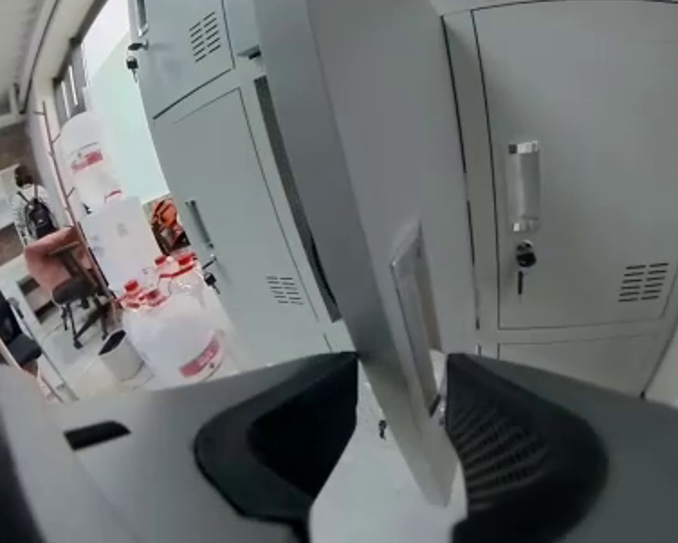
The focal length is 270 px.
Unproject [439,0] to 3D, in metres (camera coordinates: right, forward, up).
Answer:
(0.089, 0.181, 0.273)

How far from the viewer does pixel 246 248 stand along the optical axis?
515 mm

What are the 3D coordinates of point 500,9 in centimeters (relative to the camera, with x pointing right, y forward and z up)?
(14.7, 16.0, 25.5)

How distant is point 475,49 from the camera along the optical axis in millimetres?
194

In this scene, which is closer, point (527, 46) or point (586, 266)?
point (527, 46)

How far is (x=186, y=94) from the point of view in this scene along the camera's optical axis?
39.3 cm

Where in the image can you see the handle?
(412, 294)

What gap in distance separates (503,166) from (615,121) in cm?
13.7

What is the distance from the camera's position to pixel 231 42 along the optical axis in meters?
0.307

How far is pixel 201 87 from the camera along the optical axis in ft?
1.220

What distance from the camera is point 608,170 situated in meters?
0.191

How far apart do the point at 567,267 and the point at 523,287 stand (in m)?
0.064

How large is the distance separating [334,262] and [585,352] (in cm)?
47.0

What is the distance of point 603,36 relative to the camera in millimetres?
123

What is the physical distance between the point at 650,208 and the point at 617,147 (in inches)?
3.62

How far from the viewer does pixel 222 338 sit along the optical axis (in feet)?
3.554

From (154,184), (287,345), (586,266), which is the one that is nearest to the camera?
(586,266)

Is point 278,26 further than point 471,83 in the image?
No
